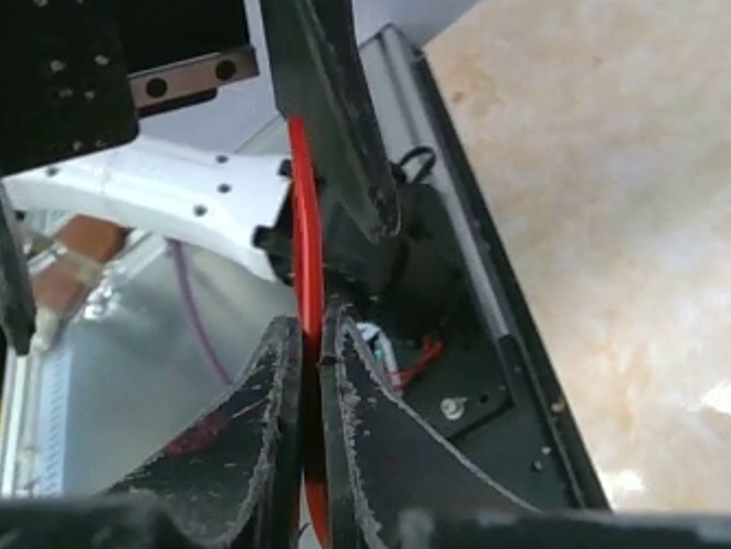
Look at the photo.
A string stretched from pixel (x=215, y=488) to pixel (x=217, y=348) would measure 67.2cm.
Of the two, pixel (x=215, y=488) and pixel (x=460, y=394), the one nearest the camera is pixel (x=215, y=488).
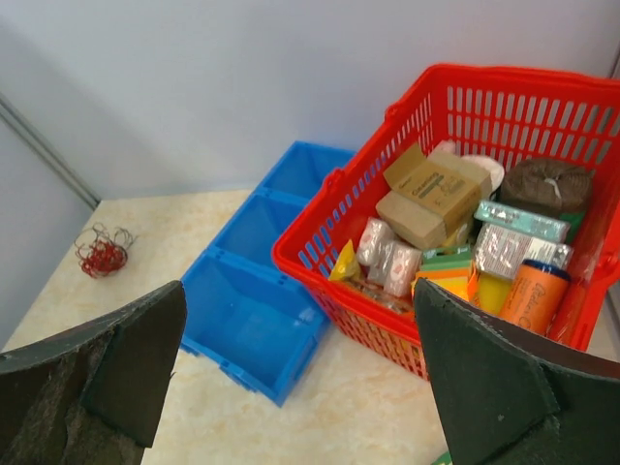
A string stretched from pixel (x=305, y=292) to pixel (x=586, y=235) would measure 37.7cm.
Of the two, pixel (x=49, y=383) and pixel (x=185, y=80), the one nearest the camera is pixel (x=49, y=383).
